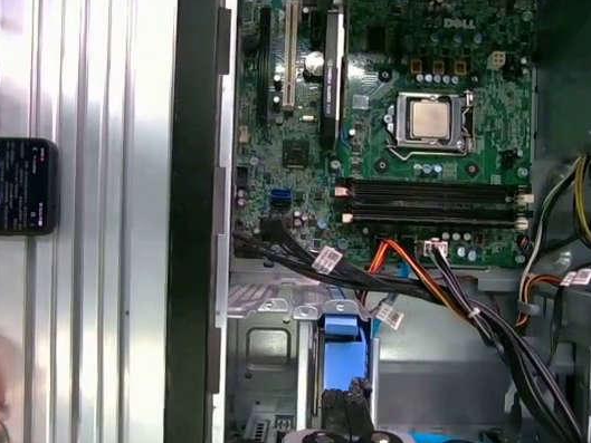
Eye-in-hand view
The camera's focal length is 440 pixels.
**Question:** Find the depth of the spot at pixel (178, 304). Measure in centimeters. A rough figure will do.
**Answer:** Around 20 centimeters.

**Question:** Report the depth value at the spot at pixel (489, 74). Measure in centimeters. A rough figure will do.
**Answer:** Around 36 centimeters.

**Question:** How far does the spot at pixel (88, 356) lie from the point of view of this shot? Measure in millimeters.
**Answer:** Around 383 millimeters.

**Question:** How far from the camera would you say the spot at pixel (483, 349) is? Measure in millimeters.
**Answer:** Around 376 millimeters.

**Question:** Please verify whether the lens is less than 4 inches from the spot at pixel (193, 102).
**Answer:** No.

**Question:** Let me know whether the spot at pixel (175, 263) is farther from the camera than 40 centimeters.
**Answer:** No.

